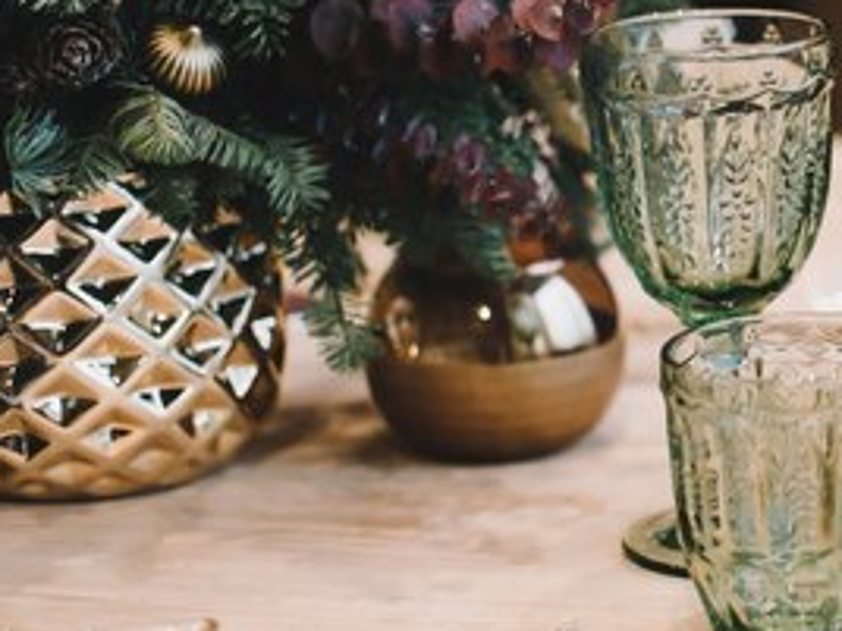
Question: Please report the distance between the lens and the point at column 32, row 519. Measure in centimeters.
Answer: 146.0

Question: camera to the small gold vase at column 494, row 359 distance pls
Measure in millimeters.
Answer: 1489

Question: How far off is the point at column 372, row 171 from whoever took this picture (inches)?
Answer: 57.7

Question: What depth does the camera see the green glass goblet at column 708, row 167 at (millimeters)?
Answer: 1376

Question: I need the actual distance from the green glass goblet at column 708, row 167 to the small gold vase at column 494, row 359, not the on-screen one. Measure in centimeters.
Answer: 15.6

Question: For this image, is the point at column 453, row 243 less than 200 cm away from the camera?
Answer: Yes.

